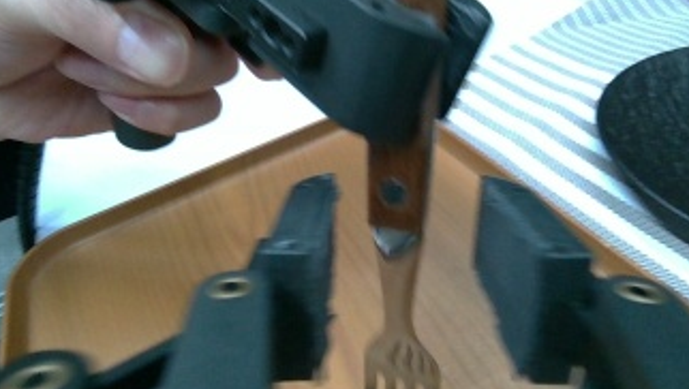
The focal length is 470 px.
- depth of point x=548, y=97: 13.0 in
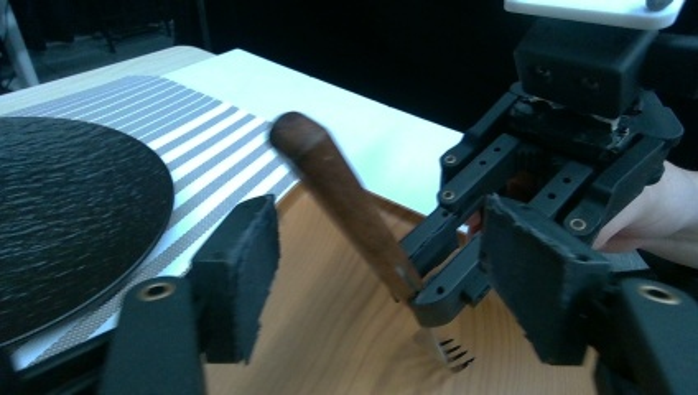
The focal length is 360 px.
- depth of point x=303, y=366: 8.0 in
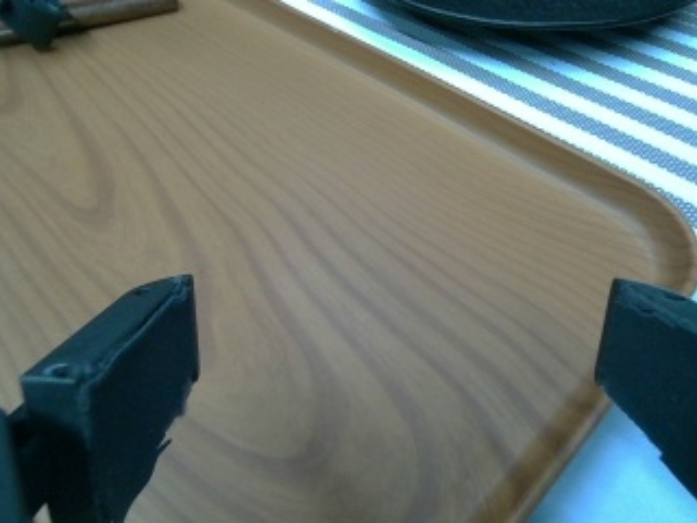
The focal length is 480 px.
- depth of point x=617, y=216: 6.6 in
